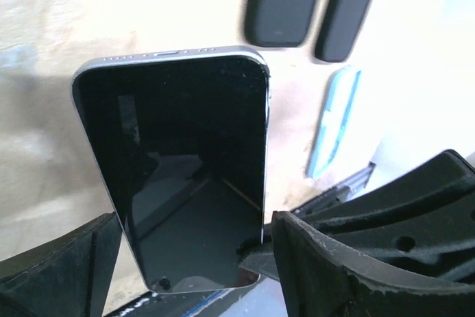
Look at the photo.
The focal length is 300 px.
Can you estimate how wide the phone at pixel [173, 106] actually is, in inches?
About 2.8in.

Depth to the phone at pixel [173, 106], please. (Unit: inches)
About 4.2in.

